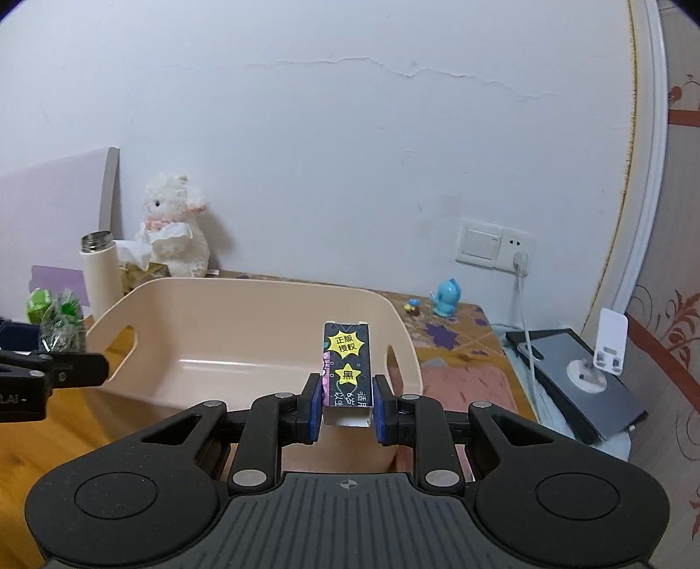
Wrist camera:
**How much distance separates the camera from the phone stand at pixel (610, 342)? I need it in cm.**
43.6 centimetres

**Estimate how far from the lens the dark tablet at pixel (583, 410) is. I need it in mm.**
430 millimetres

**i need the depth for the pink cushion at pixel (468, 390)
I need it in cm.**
29.9 centimetres

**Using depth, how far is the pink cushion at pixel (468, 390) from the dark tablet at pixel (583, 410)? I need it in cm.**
32.3 centimetres

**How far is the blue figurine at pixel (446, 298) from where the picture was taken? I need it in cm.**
57.4 centimetres

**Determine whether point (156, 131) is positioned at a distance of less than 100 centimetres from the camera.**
yes

